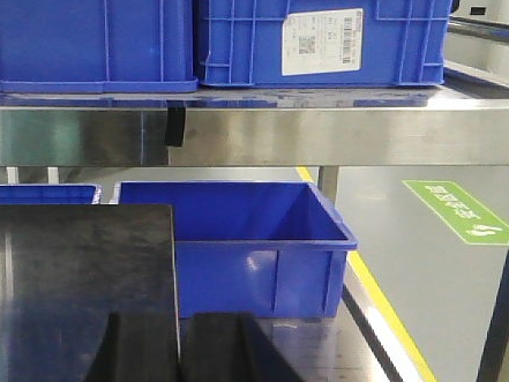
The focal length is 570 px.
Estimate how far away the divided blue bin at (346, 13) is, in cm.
67.8
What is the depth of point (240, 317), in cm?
11.0
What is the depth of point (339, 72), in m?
0.709
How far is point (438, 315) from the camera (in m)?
1.673
